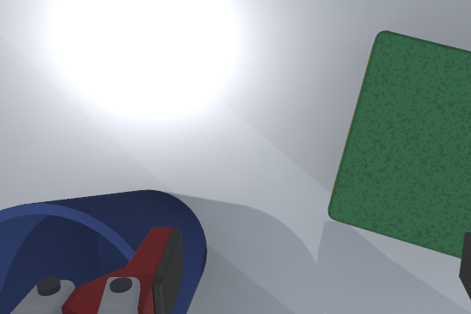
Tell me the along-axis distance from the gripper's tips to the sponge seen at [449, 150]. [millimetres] Around 37 millimetres to go.
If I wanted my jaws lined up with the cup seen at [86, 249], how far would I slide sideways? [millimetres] 89 millimetres left, more or less.
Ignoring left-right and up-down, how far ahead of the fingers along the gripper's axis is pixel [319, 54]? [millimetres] Close to 85 millimetres.
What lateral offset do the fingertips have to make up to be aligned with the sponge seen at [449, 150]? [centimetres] 4.2 centimetres right.
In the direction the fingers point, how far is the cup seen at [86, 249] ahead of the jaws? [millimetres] Approximately 64 millimetres.
